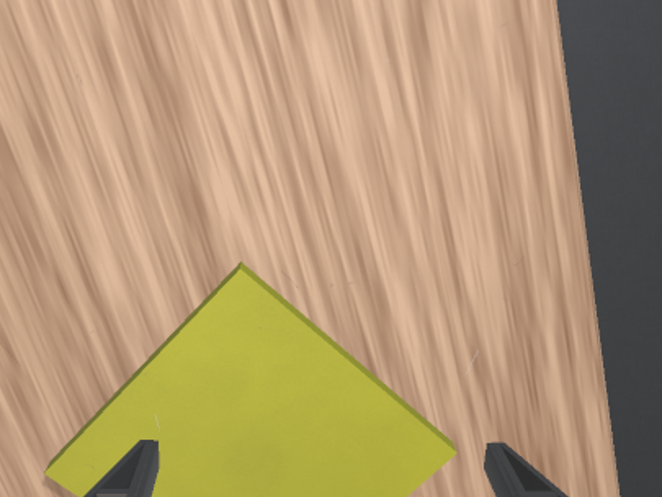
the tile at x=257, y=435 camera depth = 249 mm
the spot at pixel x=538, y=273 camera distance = 249 mm
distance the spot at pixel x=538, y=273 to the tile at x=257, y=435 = 114 mm
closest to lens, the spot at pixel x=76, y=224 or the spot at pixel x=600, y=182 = The spot at pixel x=76, y=224
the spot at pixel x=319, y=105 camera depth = 225 mm
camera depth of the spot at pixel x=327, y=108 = 225 mm
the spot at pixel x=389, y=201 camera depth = 237 mm
